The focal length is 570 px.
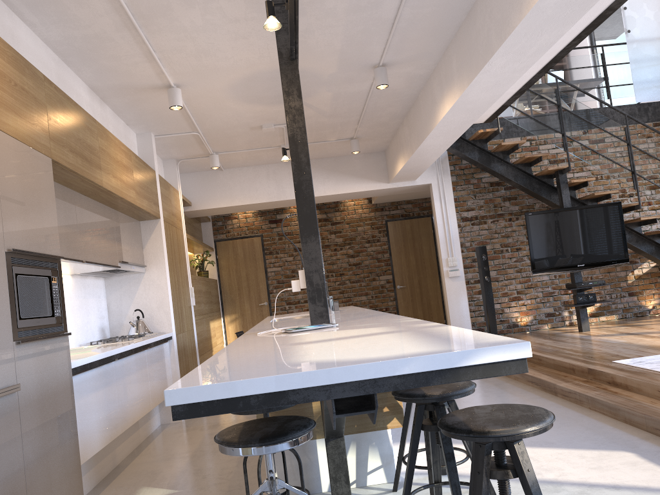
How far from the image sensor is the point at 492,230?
7.79 m

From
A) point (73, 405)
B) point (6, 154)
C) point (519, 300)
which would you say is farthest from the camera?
point (519, 300)

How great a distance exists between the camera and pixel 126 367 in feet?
13.7

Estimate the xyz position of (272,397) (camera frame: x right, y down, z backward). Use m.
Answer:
(-0.13, 0.31, -1.26)

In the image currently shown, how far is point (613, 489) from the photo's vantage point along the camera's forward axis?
265cm

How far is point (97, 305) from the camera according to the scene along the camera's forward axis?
5314 millimetres

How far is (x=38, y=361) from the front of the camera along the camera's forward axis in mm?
2717

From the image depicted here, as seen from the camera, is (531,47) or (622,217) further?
(622,217)

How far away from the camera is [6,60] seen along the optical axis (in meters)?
2.76

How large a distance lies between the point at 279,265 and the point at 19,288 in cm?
676

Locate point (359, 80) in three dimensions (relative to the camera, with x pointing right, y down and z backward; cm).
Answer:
(26, -154, -500)

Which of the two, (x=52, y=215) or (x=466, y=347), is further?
(x=52, y=215)

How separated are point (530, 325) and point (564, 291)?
2.20ft

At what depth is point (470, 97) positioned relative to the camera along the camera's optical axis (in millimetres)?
4414

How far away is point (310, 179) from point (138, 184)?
2.52m

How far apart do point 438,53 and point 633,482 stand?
3.36 metres

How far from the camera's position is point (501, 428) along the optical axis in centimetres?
163

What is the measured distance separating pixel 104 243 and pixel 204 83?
151 cm

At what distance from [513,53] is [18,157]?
291cm

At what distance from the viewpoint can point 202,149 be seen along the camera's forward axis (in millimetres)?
6571

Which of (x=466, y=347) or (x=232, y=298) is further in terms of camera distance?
(x=232, y=298)

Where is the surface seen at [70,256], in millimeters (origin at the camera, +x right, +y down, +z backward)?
(-1713, -1, -3774)

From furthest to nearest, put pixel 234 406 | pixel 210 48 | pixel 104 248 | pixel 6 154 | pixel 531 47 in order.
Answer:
pixel 104 248
pixel 210 48
pixel 531 47
pixel 6 154
pixel 234 406
